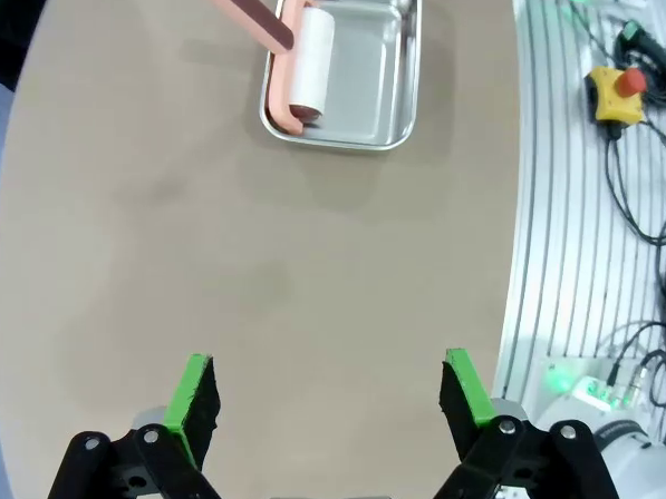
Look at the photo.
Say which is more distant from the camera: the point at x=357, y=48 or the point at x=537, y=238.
the point at x=537, y=238
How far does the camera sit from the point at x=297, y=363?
about 36.9cm
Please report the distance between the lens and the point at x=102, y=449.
about 8.3cm
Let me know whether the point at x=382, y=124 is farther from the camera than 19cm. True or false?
true
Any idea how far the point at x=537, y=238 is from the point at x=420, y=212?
about 25.0cm
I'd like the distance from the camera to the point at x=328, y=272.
about 36.9cm
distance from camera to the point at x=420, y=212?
about 36.9cm
